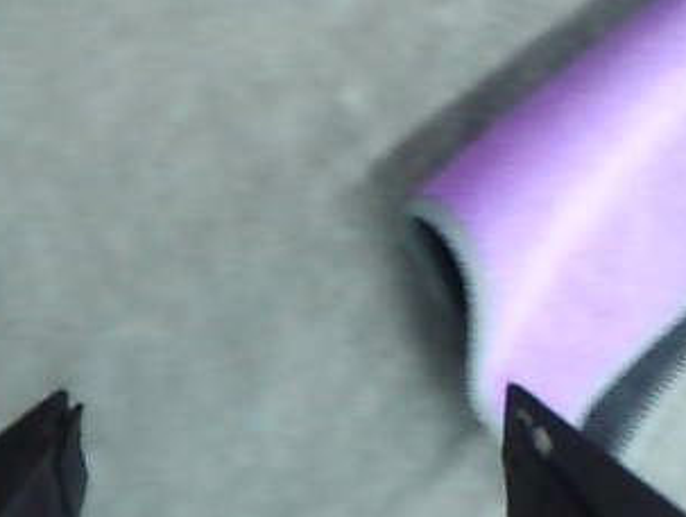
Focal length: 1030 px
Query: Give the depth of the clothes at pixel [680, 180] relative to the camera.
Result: 34.3 centimeters
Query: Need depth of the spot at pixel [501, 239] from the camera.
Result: 28.1 centimeters
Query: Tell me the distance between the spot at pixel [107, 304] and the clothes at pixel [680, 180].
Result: 19.8 centimeters
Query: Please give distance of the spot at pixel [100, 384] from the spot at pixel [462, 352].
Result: 11.6 centimeters
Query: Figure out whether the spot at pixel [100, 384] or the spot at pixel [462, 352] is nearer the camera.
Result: The spot at pixel [100, 384]
